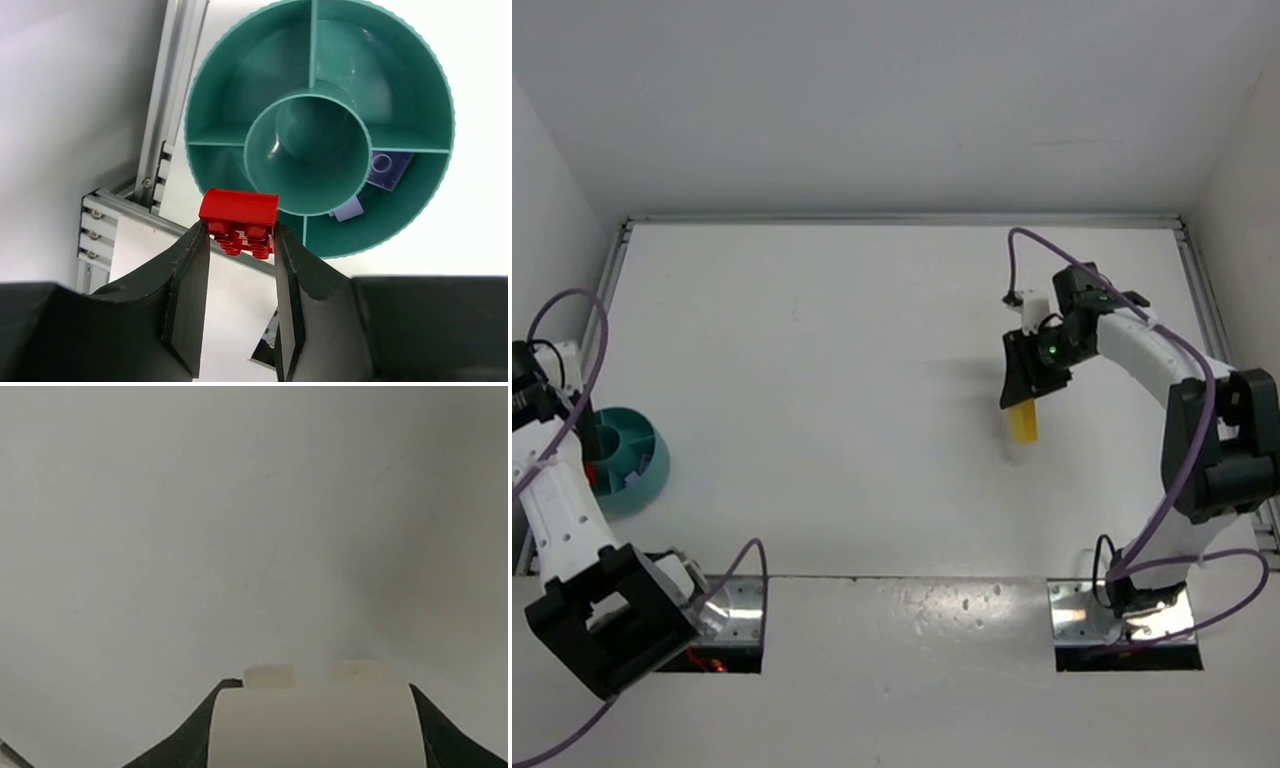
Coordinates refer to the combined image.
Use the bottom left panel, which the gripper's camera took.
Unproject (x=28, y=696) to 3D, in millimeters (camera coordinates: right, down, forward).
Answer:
(-117, 63, 350)

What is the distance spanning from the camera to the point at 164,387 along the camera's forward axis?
0.232 m

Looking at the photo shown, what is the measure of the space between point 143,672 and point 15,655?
0.277ft

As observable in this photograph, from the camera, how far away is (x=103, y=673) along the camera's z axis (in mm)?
311

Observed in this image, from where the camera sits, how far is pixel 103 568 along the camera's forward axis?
11.16 inches

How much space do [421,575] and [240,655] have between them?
3.46 inches

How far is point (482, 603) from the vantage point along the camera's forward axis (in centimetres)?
20.0

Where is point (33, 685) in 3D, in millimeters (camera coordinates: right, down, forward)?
(-112, 56, 343)

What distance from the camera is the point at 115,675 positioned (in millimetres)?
307

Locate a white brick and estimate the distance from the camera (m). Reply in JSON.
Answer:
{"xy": [317, 749], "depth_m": 0.098}

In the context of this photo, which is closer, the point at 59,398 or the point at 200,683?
the point at 59,398

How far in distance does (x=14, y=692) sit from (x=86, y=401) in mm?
175

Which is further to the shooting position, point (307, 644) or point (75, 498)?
point (75, 498)

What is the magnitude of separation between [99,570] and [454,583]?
154mm

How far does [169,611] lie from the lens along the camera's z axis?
0.273 metres

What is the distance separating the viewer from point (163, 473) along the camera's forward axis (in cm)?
24.8

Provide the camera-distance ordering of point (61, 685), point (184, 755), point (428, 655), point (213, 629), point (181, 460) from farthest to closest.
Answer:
point (61, 685) > point (213, 629) > point (181, 460) > point (428, 655) > point (184, 755)

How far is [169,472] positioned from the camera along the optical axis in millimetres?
245
